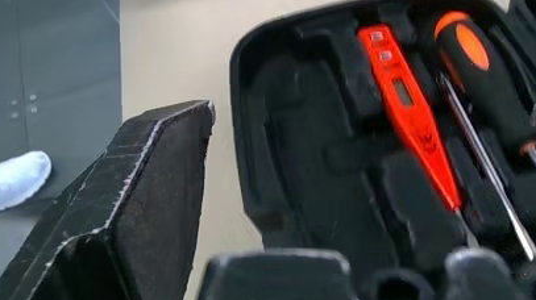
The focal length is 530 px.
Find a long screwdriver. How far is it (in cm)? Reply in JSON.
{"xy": [476, 66], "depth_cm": 24.9}
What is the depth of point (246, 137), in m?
0.221
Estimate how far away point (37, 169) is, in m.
1.149
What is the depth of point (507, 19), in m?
0.266
